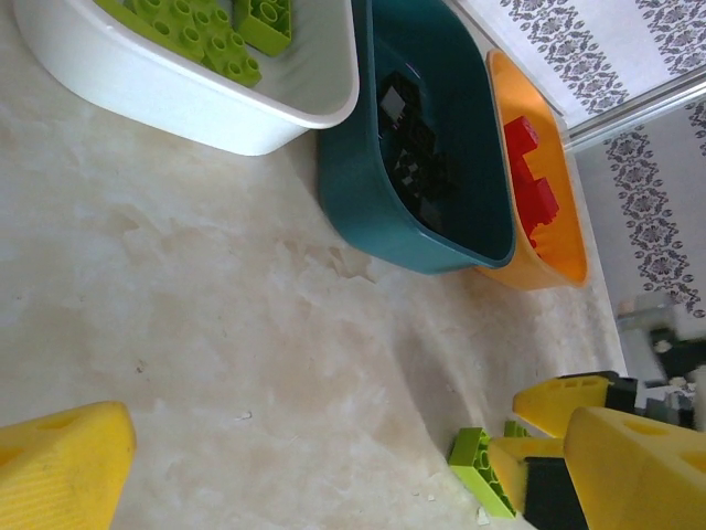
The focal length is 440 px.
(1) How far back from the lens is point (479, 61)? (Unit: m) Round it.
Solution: The camera is 0.40 meters from point (479, 61).
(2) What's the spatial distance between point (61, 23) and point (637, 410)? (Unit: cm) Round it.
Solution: Somewhere around 35 centimeters.
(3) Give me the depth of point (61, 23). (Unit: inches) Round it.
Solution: The depth is 6 inches.
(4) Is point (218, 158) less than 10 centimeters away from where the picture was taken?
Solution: No.
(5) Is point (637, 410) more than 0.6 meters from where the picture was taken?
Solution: No.
